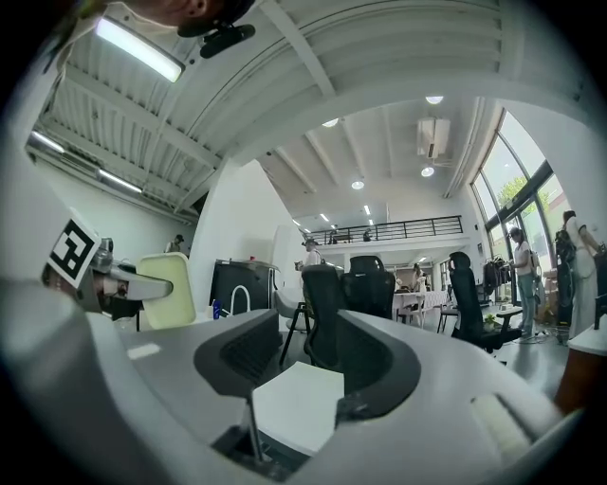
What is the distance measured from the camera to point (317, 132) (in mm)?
4343

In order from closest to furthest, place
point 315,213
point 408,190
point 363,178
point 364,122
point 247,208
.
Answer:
1. point 247,208
2. point 364,122
3. point 408,190
4. point 363,178
5. point 315,213

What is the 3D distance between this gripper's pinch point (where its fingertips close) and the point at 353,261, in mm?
1161

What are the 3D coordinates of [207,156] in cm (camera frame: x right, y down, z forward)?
(-144.0, -120.9, 166.0)

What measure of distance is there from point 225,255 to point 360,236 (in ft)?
17.989

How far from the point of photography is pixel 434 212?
4.473 m

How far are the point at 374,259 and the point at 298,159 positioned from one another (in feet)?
19.112

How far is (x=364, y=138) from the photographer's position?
4176 millimetres

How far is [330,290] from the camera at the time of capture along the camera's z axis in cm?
62.7

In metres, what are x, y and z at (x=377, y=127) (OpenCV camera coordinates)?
(2.297, -3.642, 3.631)

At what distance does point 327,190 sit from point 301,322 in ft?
21.358

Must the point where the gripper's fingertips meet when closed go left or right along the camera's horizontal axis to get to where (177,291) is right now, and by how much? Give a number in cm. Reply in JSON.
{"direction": "left", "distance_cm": 19.4}

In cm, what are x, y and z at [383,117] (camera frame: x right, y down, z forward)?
(232.8, -366.1, 318.4)

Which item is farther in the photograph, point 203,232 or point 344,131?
point 344,131

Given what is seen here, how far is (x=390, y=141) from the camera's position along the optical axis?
3.891 m

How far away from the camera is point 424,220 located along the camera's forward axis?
460.8 centimetres

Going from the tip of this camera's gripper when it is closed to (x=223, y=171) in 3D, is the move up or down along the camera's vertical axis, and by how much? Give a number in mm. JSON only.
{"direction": "up", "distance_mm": 863}

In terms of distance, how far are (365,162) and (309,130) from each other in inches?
198.64

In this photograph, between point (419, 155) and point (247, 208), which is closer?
point (247, 208)

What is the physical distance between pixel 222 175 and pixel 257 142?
565 millimetres

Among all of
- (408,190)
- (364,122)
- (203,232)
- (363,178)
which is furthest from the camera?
(363,178)

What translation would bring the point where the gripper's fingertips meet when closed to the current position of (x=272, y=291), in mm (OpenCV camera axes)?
(-358, 515, 1380)

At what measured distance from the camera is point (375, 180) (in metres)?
5.678

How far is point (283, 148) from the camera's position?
16.587 ft

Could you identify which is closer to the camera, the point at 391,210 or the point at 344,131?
the point at 344,131

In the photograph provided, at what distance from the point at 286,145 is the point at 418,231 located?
20.075 ft

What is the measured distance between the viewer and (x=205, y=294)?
1.224 m
